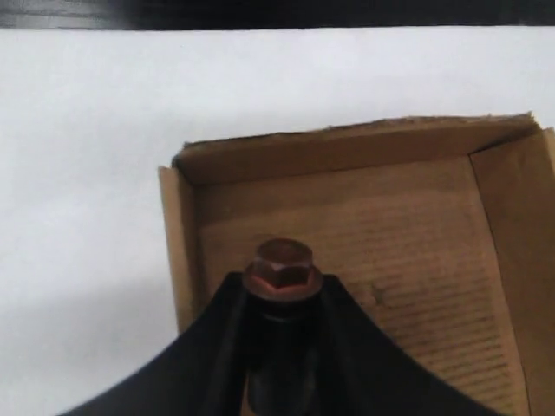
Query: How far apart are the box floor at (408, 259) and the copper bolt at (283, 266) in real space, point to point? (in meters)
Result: 0.111m
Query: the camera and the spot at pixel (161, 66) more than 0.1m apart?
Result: Yep
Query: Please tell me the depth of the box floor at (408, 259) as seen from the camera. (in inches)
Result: 7.7in
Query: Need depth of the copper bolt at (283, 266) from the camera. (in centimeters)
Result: 10.2cm
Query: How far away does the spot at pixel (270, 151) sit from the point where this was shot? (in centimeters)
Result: 15.5cm
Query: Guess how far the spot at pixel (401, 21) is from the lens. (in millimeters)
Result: 220mm
